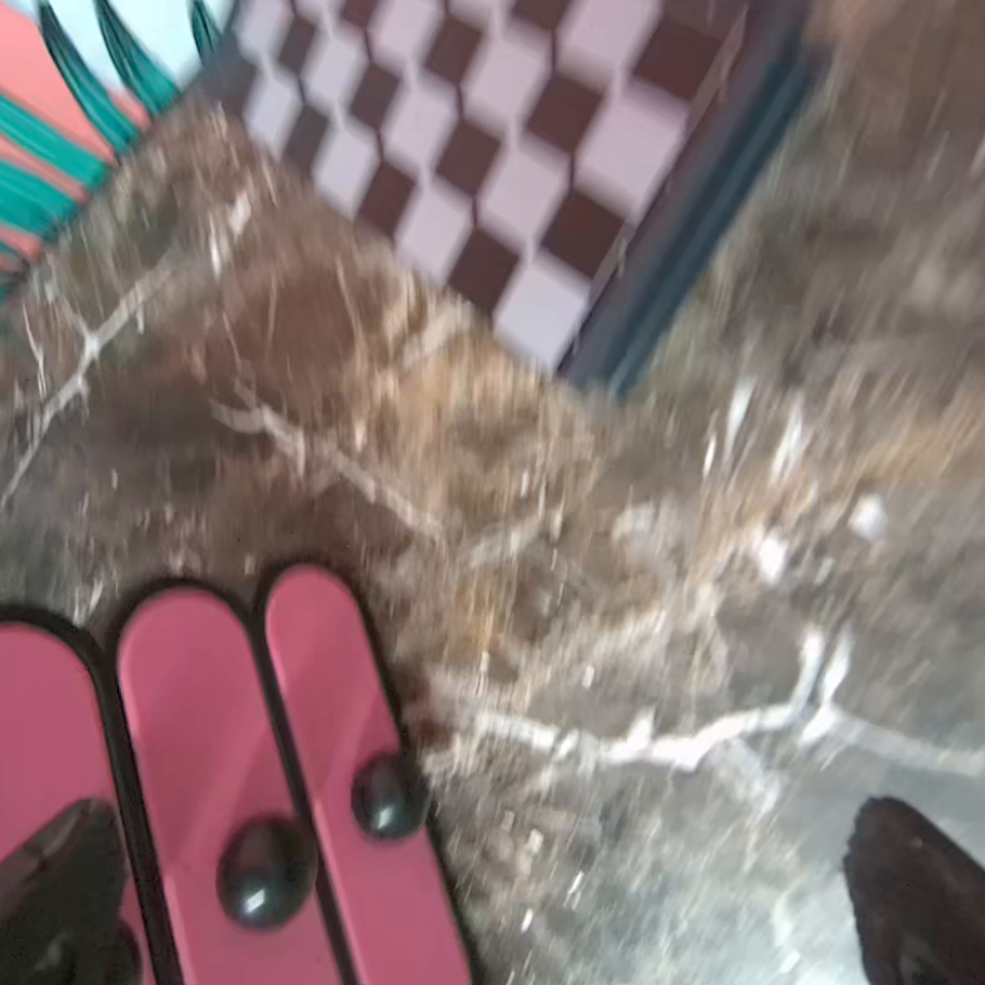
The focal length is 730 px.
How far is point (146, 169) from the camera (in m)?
0.437
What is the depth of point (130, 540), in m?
0.441
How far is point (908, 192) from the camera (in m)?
0.215
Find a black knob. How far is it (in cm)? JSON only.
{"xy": [267, 862], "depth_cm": 21.3}
